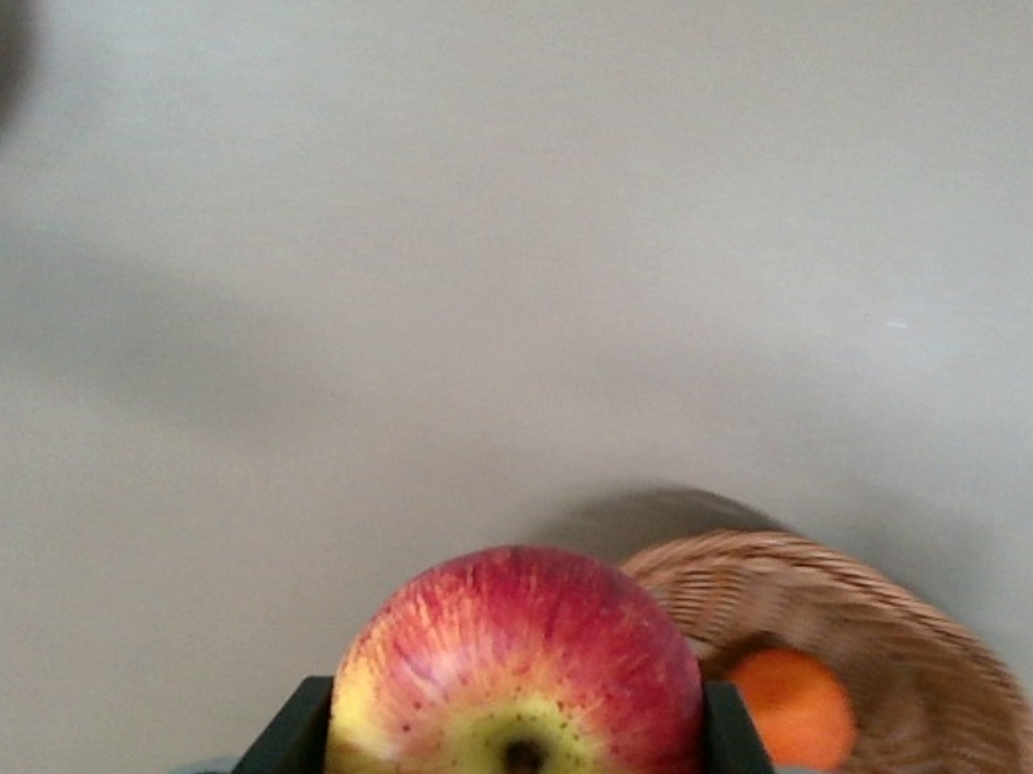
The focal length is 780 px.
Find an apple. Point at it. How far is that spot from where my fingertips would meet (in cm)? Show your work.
Where the fingertips would meet: pixel (520, 739), depth: about 16.4 cm
Apple: pixel (515, 747), depth: about 12.3 cm
Ahead = object depth - fingertip depth = 12.3 - 16.4 = -4.1 cm
Right of the fingertips: about 0.2 cm
Down from the fingertips: about -1.5 cm
Distance = sqrt(ahead^2 + right^2 + down^2) = sqrt((-4.1)^2 + 0.2^2 + (-1.5)^2) = 4.4 cm
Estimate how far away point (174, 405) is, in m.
0.415
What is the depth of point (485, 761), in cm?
12.2
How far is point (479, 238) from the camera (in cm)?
40.5
